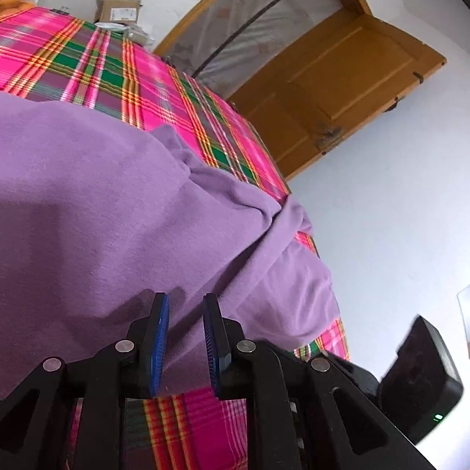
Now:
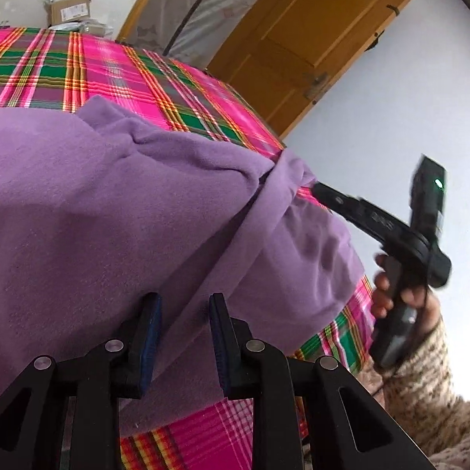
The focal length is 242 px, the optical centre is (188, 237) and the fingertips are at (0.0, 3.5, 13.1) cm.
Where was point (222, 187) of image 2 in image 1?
[247, 220]
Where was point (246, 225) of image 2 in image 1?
[256, 252]
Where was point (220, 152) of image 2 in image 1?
[249, 193]
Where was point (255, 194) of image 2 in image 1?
[267, 230]
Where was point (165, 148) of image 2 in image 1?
[210, 180]
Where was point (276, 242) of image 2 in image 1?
[273, 272]
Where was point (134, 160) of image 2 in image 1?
[188, 185]
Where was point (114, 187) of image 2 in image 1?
[174, 204]
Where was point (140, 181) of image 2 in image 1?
[196, 205]
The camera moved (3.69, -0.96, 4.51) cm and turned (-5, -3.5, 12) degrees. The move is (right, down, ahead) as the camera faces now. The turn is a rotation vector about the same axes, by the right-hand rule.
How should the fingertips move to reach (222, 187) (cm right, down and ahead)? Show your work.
In image 1: (247, 220)
Lens distortion: small
Without the rotation = (247, 220) rotated by (5, 3.5, -12) degrees = (256, 184)
Disparity in x = 256 - 222 = 34 px
Pixels from centre = 256 - 188 = 68 px
Depth = (focal length × move right - pixels from centre × move ahead) / disparity = (242 × 3.69 - 68 × 4.51) / 34 = (892.98 - 306.68) / 34 = 586.3 / 34 = 17.2 cm
Right of the camera ≈ 2.5 cm
Down from the camera ≈ -3.7 cm
From the fingertips = (right, down, depth) - fingertips = (2.5, -3.7, 17.2) - (0.0, 3.5, 13.1) = (2.5, -7.2, 4.1) cm
Is that point where the fingertips would close? no
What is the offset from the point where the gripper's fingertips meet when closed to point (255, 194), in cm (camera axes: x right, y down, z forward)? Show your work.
In image 1: (267, 230)
Lens distortion: too large to triangulate
Depth ≈ 20.6 cm
Right of the camera ≈ 5.9 cm
Down from the camera ≈ -3.8 cm
From the fingertips = (right, down, depth) - fingertips = (5.9, -3.8, 20.6) - (0.0, 3.5, 13.1) = (5.9, -7.3, 7.5) cm
Is that point where the fingertips would close? no
